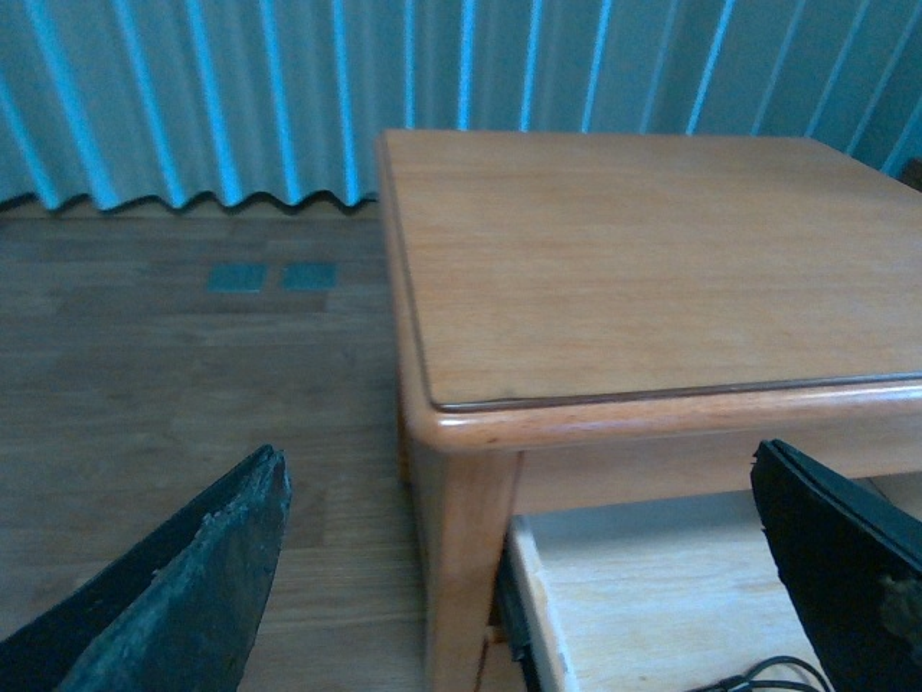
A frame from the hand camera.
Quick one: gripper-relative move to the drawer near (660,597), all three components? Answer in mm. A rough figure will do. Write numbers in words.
one hundred thirty-eight millimetres right / three hundred millimetres down / one hundred ninety-seven millimetres forward

